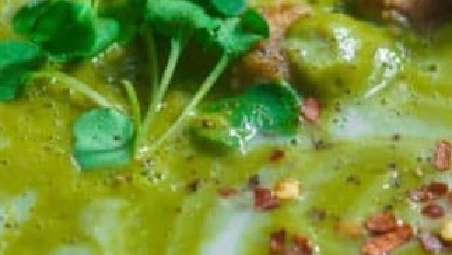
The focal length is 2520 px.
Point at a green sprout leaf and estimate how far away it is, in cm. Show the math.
Position in the image: (249, 116)
Endpoints: (192, 132), (300, 102)
Apparent size = sqrt((300 - 192)^2 + (132 - 102)^2) = 112 px
Real size ≈ 1.4 cm
Depth = focal length * real size / apparent size = 2520 * 1.4 / 112 = 31.5 cm
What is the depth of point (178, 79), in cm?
32.3
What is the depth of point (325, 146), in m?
0.32
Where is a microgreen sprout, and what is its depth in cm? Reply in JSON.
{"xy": [122, 27], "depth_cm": 32.7}
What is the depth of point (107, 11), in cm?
32.9
